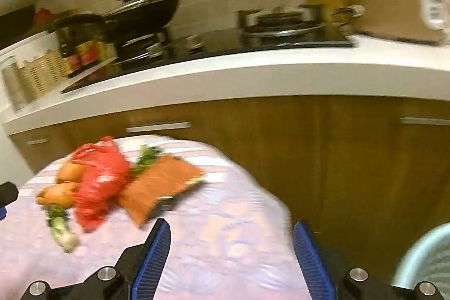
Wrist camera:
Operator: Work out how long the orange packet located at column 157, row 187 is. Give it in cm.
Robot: 10.0 cm.
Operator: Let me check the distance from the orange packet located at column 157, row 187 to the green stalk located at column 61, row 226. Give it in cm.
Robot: 15.0 cm.
